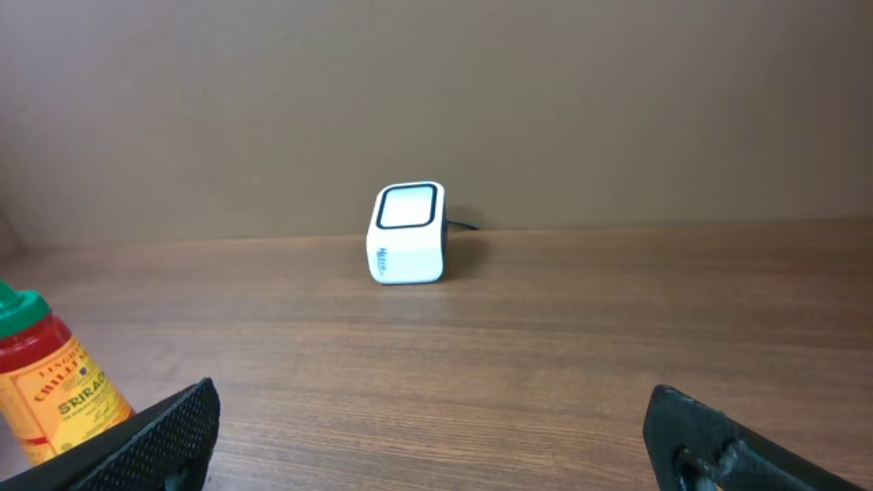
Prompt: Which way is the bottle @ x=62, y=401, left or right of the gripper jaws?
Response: Left

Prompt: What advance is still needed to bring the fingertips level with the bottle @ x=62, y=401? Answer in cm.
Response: 13.1 centimeters

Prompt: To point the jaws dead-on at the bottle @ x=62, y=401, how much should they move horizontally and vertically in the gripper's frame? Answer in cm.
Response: 22.8 centimeters to the left / 12.9 centimeters down

